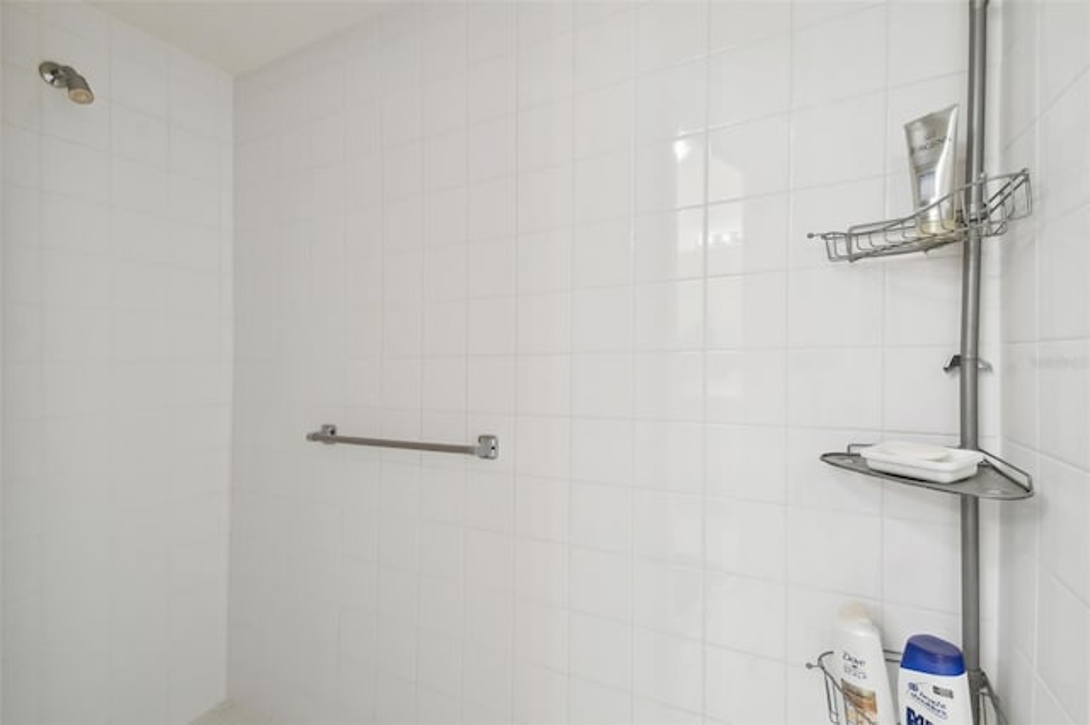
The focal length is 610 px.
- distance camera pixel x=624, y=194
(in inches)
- Close to 40.3in.
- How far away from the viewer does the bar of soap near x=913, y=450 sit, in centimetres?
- About 71.2cm.
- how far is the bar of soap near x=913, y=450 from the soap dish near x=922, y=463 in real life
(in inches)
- My estimate is 1.3in.
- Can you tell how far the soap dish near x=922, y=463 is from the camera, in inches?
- Around 26.8in.
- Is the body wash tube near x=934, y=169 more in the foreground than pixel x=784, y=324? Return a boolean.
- True
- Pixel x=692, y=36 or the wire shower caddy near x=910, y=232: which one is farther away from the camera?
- My answer is pixel x=692, y=36.
